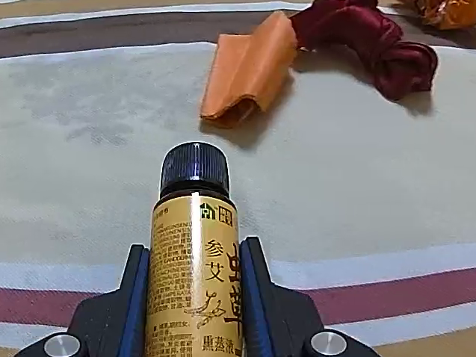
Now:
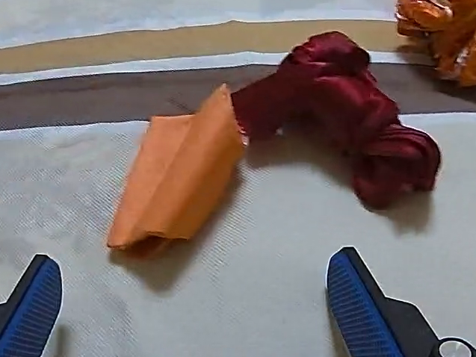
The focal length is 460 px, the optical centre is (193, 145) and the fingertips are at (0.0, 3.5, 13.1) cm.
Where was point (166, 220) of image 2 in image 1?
[255, 89]
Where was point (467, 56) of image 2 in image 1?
[445, 7]
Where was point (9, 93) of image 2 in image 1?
[76, 27]
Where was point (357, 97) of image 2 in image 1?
[375, 21]
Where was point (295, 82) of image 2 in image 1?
[329, 11]
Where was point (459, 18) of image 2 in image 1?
out of view
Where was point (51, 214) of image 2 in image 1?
[140, 105]
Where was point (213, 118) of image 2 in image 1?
[275, 28]
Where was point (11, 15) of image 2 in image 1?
out of view
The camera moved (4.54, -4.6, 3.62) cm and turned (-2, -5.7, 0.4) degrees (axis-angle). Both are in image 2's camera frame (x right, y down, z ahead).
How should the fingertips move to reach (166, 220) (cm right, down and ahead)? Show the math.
In image 1: (255, 89)
Lens distortion: small
With the camera's turn undone = (255, 89) rotated by (2, 5.7, -0.4) degrees = (302, 71)
Disparity in y = 71 − 220 = -149 px
Pixels from centre = 71 − 145 = -74 px
Depth = (focal length × move down − pixels from centre × move ahead) ÷ disparity = (460 × (-4.6) − (-74) × 3.62) ÷ (-149) = (-2116 − (-267.88)) ÷ (-149) = -1848.12 ÷ (-149) = 12.4 cm
Right of the camera = (x − centre x) × depth ÷ focal length = (166 − 193) × 12.4 ÷ 460 = -0.7 cm
Down from the camera = (y − centre y) × depth ÷ focal length = (220 − 145) × 12.4 ÷ 460 = 2.0 cm
Offset = (right, down, depth) − fingertips = (-0.7, 2.0, 12.4) − (0.0, 3.5, 13.1) = (-0.7, -1.5, -0.7) cm
Between the fingers? maybe
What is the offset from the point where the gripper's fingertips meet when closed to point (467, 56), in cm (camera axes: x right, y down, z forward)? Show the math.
In image 1: (445, 7)
Lens distortion: too large to triangulate
Depth ≈ 15.4 cm
Right of the camera ≈ 10.7 cm
Down from the camera ≈ -3.5 cm
Offset = (right, down, depth) − fingertips = (10.7, -3.5, 15.4) − (0.0, 3.5, 13.1) = (10.7, -7.0, 2.3) cm
Between the fingers? no
